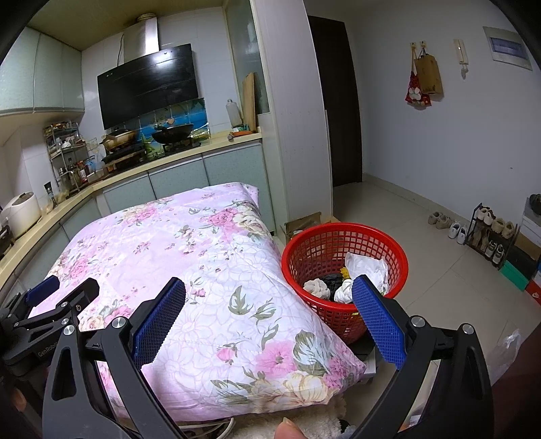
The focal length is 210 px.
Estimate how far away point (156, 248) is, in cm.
38.4
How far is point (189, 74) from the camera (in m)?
1.24
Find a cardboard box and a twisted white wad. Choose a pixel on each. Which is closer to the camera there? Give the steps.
Cardboard box: pixel (301, 223), depth ≈ 125.9 cm
Twisted white wad: pixel (318, 288), depth ≈ 33.0 cm
Depths: 33.0 < 125.9
Answer: twisted white wad
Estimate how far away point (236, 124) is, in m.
1.55
